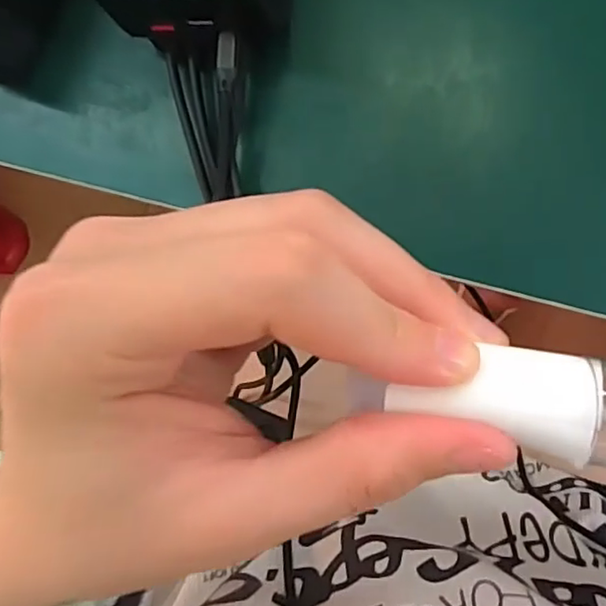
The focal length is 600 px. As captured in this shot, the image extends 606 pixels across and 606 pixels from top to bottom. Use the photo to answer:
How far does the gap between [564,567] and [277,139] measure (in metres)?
0.28

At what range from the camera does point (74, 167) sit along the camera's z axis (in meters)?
0.32

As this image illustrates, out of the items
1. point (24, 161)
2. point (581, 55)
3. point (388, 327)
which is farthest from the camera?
point (24, 161)

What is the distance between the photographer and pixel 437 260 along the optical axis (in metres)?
0.32

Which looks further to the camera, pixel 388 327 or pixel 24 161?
pixel 24 161

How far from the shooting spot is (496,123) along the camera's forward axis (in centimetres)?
30.4

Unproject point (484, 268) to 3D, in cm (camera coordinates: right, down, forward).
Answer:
(10.1, -2.0, 32.0)

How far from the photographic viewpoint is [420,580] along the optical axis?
298mm

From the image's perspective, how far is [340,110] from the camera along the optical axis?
30.3cm

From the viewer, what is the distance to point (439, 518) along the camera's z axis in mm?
364

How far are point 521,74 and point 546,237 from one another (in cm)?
8.9

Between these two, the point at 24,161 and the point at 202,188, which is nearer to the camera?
the point at 202,188

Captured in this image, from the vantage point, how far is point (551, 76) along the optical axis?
0.953 feet

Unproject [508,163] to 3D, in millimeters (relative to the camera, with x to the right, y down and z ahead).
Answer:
(113, -77, 308)

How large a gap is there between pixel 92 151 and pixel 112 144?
0.038ft

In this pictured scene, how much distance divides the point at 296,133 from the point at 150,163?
74 mm

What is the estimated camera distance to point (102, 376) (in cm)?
10.5

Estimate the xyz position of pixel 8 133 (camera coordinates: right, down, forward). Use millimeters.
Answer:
(-147, -88, 330)

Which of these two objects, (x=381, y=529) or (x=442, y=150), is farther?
(x=381, y=529)

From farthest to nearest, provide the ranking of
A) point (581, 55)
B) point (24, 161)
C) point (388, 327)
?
point (24, 161)
point (581, 55)
point (388, 327)

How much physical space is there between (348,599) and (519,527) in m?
0.11

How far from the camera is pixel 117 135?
0.32m

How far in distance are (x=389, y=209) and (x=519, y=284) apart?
0.08 metres
